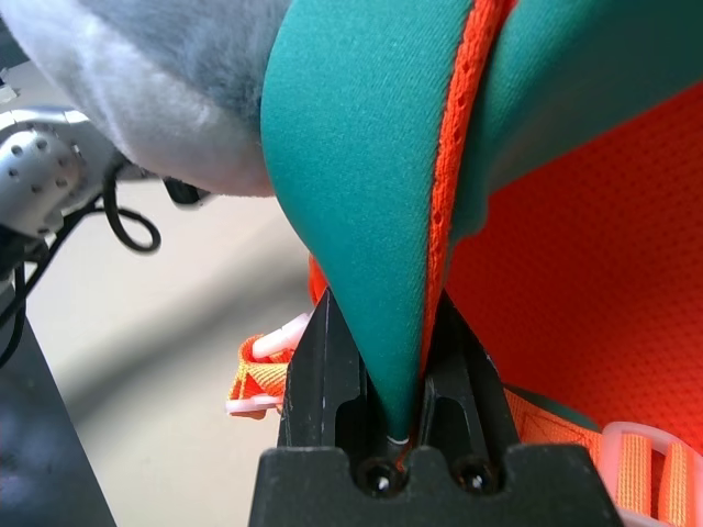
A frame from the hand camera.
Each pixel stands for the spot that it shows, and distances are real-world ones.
How far does the spot at pixel (131, 389) sit from the spot at pixel (420, 29)?
I get 14.0 inches.
How far does the spot at pixel (131, 389) lie from the point of view of this shot?
Close to 13.4 inches.
As seen in the photo, which lies farther from the camera: the spot at pixel (92, 363) or the spot at pixel (330, 401)?
The spot at pixel (92, 363) lies farther out.
Guess how far the spot at pixel (366, 357) is from the lens.
Looks like 3.2 inches.
What distance separates the spot at pixel (345, 490) from the spot at pixel (92, 363)?
15.2 inches or so.
The spot at pixel (290, 407) is how far from the camera?
About 3.1 inches.
